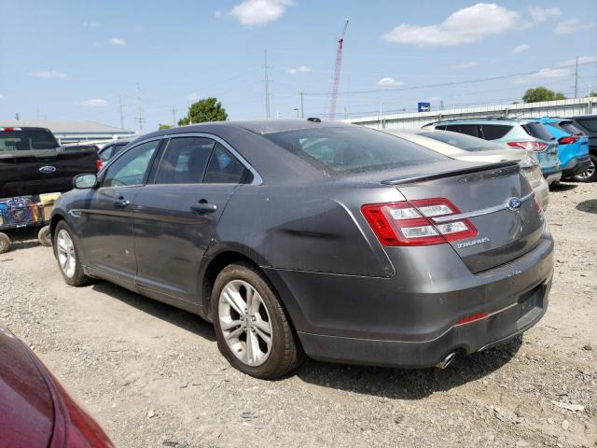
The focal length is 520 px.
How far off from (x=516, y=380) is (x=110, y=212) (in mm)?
3436

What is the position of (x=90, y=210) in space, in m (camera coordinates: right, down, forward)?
(-1.97, -0.13, 4.91)

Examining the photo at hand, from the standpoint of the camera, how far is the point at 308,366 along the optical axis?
11.3 feet

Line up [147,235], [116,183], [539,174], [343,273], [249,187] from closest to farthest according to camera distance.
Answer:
[343,273] < [249,187] < [147,235] < [116,183] < [539,174]

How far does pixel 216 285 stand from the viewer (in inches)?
133

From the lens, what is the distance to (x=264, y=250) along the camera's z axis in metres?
2.99

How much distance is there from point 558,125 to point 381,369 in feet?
35.9

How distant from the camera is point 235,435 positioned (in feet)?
8.87

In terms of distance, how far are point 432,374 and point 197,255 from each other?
171 cm

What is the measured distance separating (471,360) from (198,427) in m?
1.79

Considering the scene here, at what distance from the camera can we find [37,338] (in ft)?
13.6

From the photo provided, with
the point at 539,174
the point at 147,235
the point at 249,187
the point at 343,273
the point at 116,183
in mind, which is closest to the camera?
the point at 343,273

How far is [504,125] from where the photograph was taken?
36.3ft

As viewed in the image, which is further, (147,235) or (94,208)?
(94,208)

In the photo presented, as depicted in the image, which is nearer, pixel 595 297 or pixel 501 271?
pixel 501 271

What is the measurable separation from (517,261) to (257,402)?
5.49ft

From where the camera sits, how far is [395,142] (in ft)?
12.5

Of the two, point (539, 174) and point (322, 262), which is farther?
point (539, 174)

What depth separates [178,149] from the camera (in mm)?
4059

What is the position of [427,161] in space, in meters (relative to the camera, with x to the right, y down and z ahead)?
(0.82, -0.39, 3.29)

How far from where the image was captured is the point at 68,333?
4.25 metres

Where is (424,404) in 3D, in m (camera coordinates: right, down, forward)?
(0.71, 1.01, 2.91)

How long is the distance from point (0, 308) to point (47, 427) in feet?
14.2
